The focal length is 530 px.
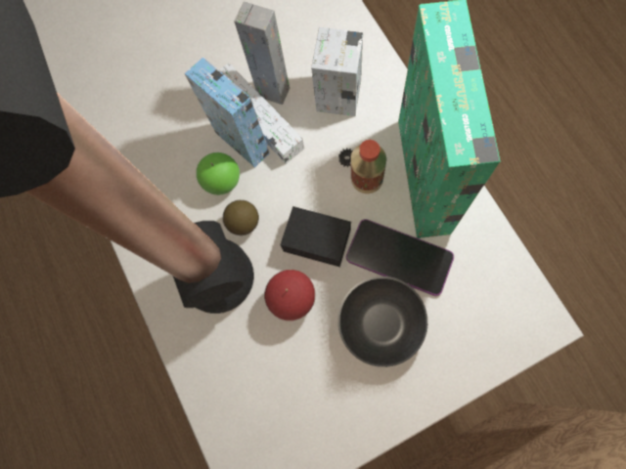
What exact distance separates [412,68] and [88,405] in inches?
47.69

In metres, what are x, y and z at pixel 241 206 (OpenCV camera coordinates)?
(-0.109, -0.042, 0.812)

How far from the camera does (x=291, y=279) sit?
2.502 feet

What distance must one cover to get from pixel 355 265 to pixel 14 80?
23.73 inches

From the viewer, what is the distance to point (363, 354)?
77.4 cm

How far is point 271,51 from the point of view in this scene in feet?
2.548

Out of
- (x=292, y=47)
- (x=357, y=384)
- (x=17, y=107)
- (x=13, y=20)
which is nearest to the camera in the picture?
(x=17, y=107)

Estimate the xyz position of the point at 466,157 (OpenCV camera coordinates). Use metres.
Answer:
(0.165, -0.083, 0.563)

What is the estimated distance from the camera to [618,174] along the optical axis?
149.2cm

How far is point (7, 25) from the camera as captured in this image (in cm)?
29.5

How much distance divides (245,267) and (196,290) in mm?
122

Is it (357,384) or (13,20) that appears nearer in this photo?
(13,20)

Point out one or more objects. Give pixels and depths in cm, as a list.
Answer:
- bowl (382, 321): 80.0 cm
- box (228, 111): 71.8 cm

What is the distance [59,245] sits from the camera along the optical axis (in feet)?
5.069

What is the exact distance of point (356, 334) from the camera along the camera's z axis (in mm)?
794

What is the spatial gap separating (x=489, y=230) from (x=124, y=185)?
59.0 centimetres

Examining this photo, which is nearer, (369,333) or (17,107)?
(17,107)

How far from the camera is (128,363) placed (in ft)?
4.720
